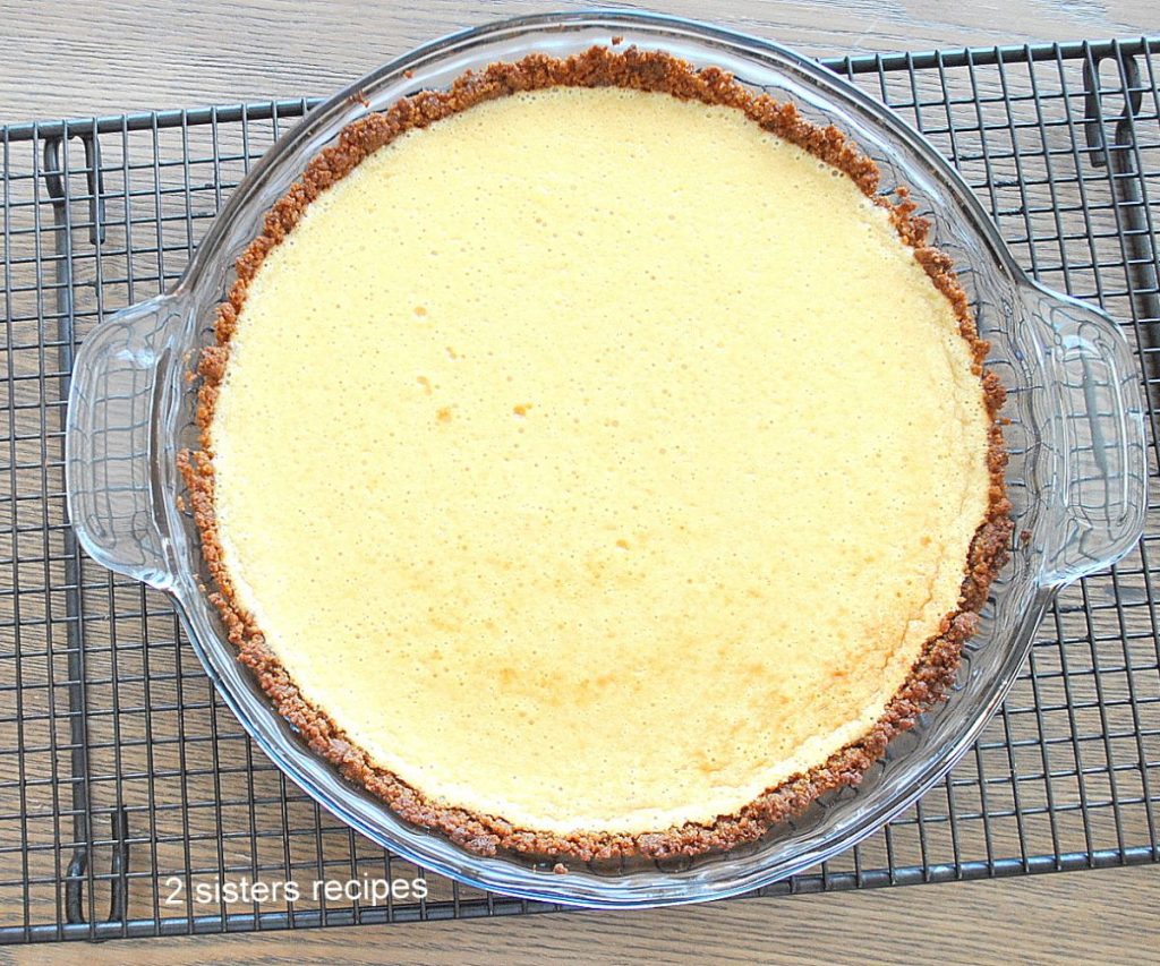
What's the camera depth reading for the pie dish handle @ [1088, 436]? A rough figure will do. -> 0.47 m
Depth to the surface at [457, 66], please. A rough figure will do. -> 0.48 m
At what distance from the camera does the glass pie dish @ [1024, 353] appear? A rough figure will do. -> 0.48 m
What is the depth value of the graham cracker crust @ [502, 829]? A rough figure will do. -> 0.47 m
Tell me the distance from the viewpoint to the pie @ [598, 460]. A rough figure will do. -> 0.48 m
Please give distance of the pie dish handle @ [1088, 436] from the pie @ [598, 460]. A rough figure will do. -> 0.13 m
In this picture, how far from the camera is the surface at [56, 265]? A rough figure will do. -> 0.52 m
